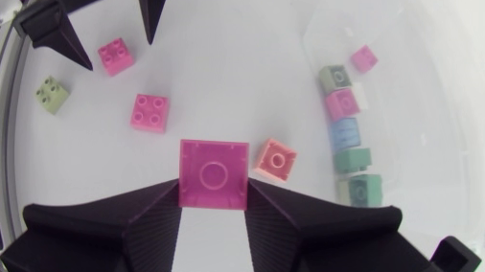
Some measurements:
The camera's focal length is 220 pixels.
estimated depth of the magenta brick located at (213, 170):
10 cm
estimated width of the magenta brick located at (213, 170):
3 cm
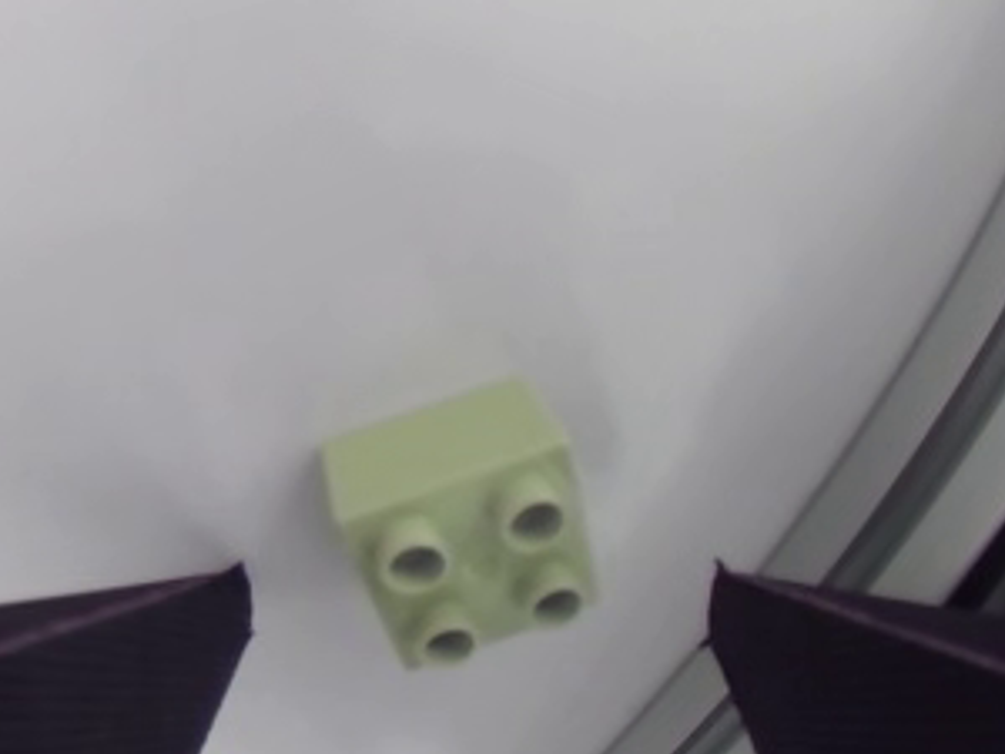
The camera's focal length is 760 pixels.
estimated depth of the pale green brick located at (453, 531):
10 cm
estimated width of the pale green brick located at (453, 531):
3 cm
